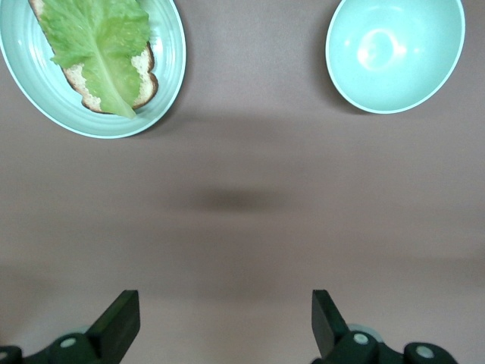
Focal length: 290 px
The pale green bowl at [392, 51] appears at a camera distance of 32.9 cm.
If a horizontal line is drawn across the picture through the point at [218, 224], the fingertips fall below it.
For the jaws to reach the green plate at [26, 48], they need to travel 23.6 cm left, 20.0 cm up and 18.1 cm forward.
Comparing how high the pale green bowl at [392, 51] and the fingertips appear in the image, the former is higher.
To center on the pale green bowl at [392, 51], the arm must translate right.
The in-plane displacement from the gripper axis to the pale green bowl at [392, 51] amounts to 17.8 cm right and 19.9 cm up.
